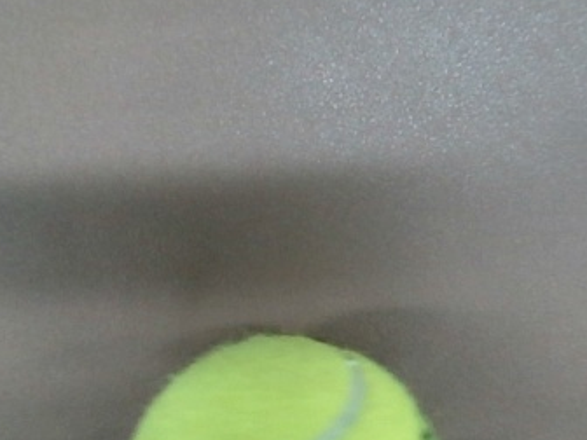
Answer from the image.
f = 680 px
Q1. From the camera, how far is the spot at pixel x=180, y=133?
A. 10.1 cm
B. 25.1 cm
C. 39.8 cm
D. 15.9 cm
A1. D

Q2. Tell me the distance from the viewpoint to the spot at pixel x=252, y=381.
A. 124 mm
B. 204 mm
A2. A

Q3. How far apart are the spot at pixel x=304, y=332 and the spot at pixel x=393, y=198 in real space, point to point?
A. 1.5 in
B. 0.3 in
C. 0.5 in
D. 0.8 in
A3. A

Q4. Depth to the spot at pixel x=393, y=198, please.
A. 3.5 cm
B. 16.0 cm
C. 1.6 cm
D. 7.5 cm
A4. B

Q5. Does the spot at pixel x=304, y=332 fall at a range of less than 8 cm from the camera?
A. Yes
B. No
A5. B

